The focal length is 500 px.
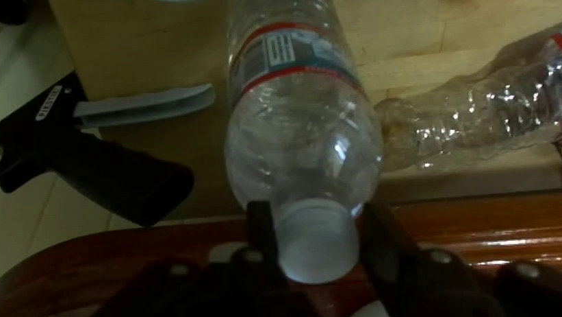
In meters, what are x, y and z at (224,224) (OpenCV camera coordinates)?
(-0.030, 0.034, 0.260)

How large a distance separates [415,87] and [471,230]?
13.5cm

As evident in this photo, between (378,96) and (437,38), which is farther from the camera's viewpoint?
(378,96)

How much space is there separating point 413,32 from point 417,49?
0.012m

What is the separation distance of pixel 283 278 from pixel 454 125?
0.250 metres

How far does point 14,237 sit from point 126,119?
0.873 ft

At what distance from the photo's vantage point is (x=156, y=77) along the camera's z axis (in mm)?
335

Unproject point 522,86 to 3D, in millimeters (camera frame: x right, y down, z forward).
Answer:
(135, -40, 304)

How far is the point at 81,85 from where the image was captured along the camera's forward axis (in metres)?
0.349

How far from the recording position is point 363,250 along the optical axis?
0.549ft

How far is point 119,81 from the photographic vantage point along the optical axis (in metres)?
0.335

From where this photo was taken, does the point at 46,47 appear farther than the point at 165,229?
Yes

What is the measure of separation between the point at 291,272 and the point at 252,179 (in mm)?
39

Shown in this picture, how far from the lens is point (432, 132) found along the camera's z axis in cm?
35.8

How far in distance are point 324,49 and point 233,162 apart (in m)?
0.060

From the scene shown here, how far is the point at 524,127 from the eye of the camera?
32.5 cm

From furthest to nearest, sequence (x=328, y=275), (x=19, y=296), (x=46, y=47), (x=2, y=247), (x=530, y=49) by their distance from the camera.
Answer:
(x=46, y=47)
(x=2, y=247)
(x=530, y=49)
(x=19, y=296)
(x=328, y=275)

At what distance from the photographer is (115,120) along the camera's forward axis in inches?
13.32

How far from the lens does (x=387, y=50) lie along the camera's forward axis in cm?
34.0

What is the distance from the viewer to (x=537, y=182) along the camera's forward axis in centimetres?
42.1

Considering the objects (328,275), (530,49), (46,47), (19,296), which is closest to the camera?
(328,275)

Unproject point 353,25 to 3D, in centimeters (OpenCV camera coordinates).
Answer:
(4.4, -8.3, 32.7)
